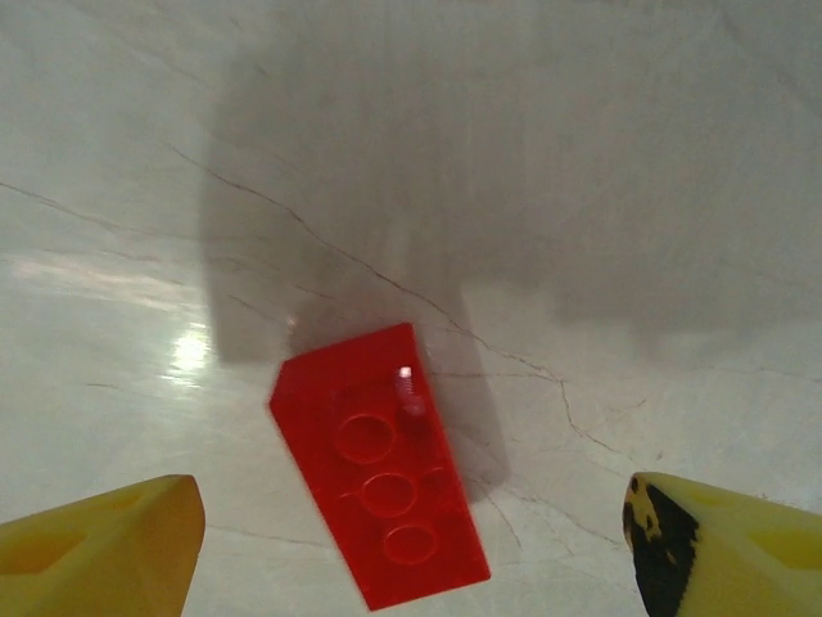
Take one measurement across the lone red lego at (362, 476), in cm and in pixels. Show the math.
True size ≈ 3.1 cm
Edge pixels: (311, 493), (450, 449)
Apparent size = √((450 − 311)² + (493 − 449)²) = 146 px
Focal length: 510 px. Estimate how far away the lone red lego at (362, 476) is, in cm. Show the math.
Depth = focal length × true size / apparent size = 510 × 3.1 / 146 = 10.8 cm
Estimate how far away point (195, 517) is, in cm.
9.1
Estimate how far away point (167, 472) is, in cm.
13.1
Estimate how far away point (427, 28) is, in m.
0.096
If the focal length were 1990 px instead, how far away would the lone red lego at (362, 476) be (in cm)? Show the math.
Depth = focal length × true size / apparent size = 1990 × 3.1 / 146 = 42.3 cm
